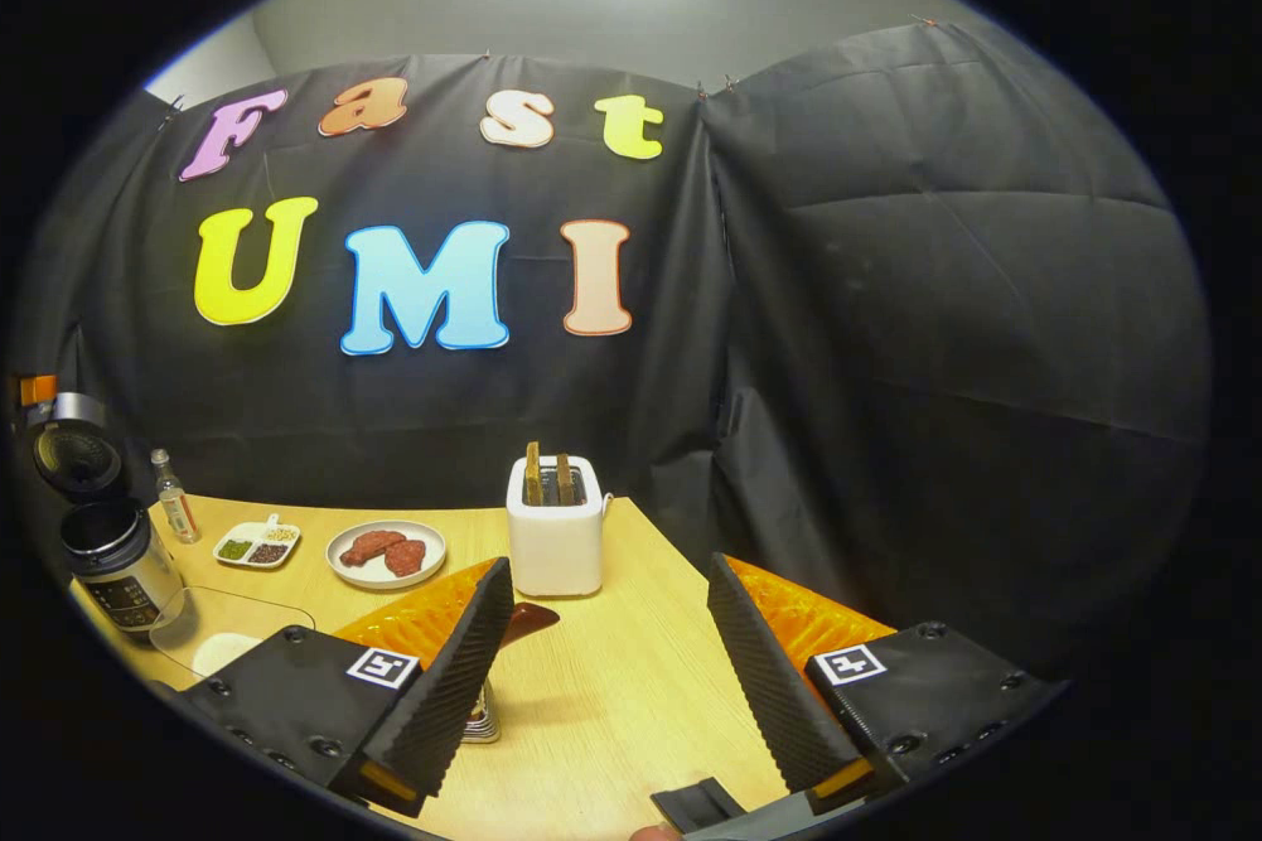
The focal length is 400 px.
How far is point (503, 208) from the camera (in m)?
0.809
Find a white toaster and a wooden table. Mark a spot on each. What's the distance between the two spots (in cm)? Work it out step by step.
White toaster: pixel (556, 537), depth ≈ 46.7 cm
Wooden table: pixel (620, 689), depth ≈ 32.0 cm
Difference in the image plane ≈ 16.9 cm
Depth difference = 46.7 - 32.0 = 14.7 cm
Straight-line distance = √(difference in the image plane² + depth difference²) = √(16.9² + 14.7²) = 22.4 cm
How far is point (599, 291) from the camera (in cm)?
91.9
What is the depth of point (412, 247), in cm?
73.8
